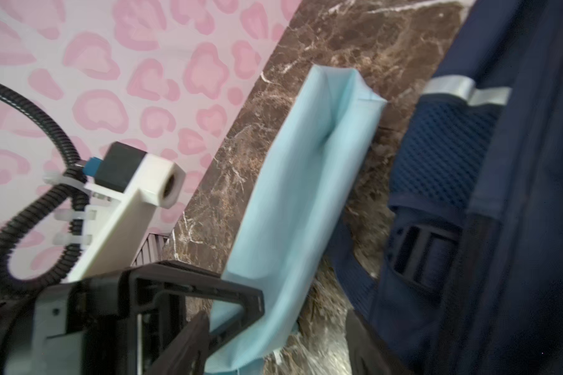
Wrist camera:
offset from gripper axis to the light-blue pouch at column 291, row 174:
right 0.012 meters and up 0.032 meters
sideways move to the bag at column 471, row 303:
right 0.078 meters
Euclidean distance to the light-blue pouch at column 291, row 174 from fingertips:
0.074 meters
